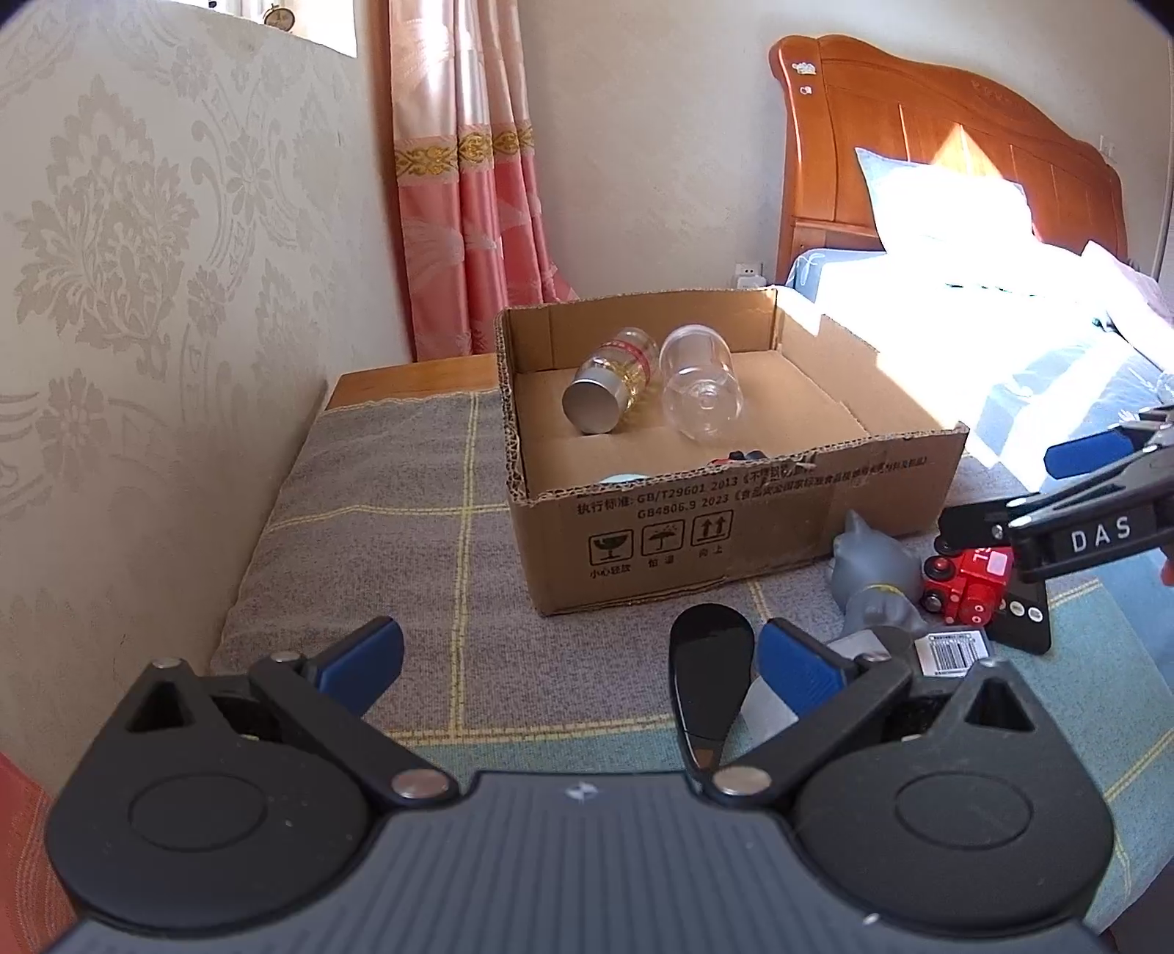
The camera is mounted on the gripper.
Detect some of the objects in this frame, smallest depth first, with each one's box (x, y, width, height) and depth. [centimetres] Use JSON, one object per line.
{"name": "gray plush toy", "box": [830, 511, 99, 145], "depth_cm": 22.9}
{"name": "red toy car", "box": [921, 538, 92, 89], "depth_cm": 23.3}
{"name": "cardboard box", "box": [497, 288, 470, 326], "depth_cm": 23.5}
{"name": "clear plastic bottle", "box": [562, 327, 97, 107], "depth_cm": 34.4}
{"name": "clear plastic bottle", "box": [660, 324, 83, 119], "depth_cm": 34.8}
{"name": "pink curtain", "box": [390, 0, 185, 360], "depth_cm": 82.2}
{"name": "white pillow", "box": [856, 148, 179, 105], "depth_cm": 109.5}

